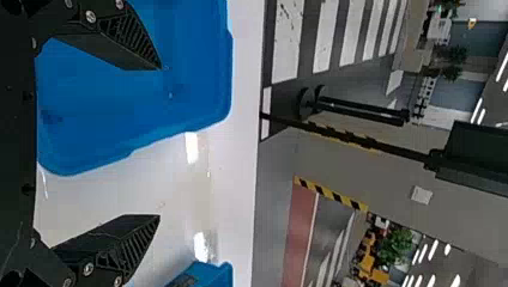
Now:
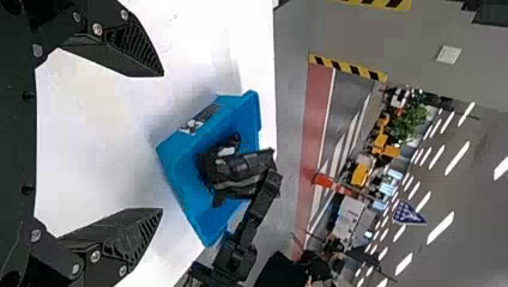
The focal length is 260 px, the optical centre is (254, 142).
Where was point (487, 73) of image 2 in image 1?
[458, 217]
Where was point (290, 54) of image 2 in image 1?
[276, 176]
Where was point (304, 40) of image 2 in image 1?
[291, 164]
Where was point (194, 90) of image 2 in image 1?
[170, 261]
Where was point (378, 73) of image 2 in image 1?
[358, 203]
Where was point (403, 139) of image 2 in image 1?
[391, 262]
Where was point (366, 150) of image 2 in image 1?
[352, 272]
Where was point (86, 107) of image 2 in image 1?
out of view
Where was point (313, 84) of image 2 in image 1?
[297, 203]
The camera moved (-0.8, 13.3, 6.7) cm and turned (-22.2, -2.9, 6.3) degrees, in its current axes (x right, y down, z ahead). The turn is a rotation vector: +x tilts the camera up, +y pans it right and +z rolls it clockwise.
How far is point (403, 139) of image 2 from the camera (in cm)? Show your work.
Match in image 1: (391, 262)
Lens distortion: small
With the camera's turn undone = (391, 262) rotated by (22.2, 2.9, -6.3) degrees = (402, 140)
Parallax in x = 402 − 403 = -1 px, too small to triangulate
Estimated depth ≈ 1038.5 cm
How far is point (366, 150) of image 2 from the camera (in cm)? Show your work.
Match in image 1: (352, 272)
Lens distortion: small
With the camera's turn undone = (352, 272) rotated by (22.2, 2.9, -6.3) degrees = (364, 152)
Parallax in x = 364 − 366 = -2 px, too small to triangulate
Estimated depth ≈ 924.5 cm
